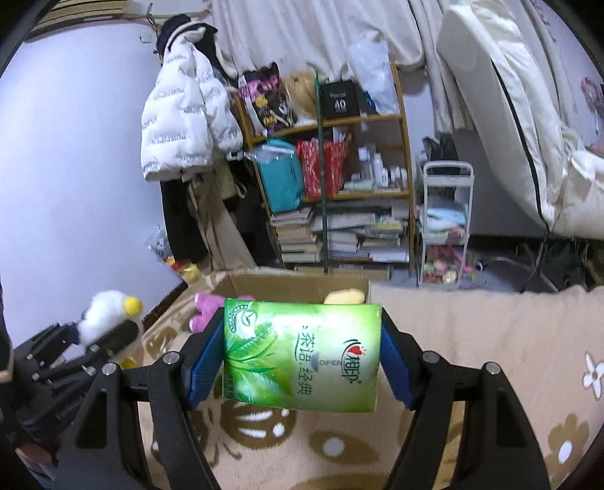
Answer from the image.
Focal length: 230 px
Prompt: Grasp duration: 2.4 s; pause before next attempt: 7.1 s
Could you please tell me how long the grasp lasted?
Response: The grasp lasted 2.4 seconds.

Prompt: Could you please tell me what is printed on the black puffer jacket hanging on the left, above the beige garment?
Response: The puffer jacket is white, with small dark lettering.

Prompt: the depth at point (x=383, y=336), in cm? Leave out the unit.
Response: 8.8

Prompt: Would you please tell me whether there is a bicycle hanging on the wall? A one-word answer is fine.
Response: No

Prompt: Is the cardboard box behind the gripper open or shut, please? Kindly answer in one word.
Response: Open

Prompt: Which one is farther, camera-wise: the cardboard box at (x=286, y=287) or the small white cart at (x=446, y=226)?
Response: small white cart

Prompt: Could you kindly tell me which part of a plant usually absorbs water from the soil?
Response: The roots.

